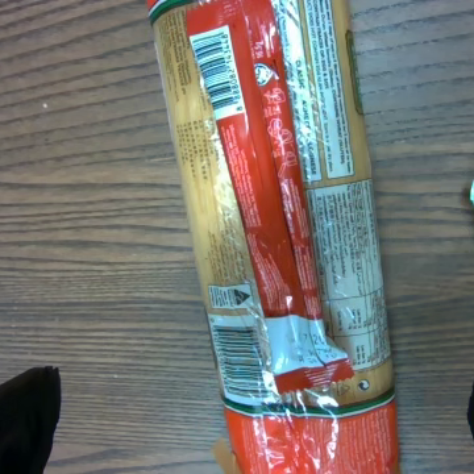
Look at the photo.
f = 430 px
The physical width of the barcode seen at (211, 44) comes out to 14 mm.
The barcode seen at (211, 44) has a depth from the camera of 161 mm.
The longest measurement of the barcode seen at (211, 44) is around 32 mm.
